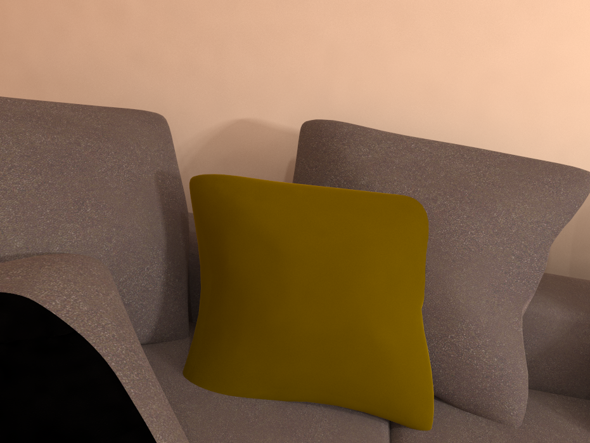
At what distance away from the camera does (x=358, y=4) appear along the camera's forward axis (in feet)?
5.39

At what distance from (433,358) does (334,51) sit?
94 cm

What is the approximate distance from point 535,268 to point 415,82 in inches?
26.7

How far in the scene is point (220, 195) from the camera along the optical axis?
125cm

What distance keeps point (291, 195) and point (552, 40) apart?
3.06 ft

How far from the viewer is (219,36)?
68.2 inches

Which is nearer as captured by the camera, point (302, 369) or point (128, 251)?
point (302, 369)

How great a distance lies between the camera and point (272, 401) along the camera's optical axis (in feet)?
3.92

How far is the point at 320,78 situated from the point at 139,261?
0.82 m

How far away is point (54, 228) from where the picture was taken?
1132mm

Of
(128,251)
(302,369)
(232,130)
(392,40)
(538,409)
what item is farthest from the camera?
(232,130)

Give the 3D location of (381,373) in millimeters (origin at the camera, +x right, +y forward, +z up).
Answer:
(180, 1169, -317)

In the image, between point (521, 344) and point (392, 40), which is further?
point (392, 40)

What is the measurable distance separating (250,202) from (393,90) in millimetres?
717

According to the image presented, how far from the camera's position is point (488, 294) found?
1.26 metres

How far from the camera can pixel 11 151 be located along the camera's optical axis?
44.9 inches

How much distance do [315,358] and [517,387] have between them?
0.47 meters

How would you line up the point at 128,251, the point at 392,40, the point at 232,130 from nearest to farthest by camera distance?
the point at 128,251
the point at 392,40
the point at 232,130

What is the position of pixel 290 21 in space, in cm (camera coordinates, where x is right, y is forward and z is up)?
(-1, 169, 60)

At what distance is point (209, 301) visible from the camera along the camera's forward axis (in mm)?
1250

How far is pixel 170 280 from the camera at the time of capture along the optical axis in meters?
1.37

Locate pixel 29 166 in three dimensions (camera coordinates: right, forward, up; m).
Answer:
(-0.54, 1.15, 0.11)

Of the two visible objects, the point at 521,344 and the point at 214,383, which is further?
the point at 521,344
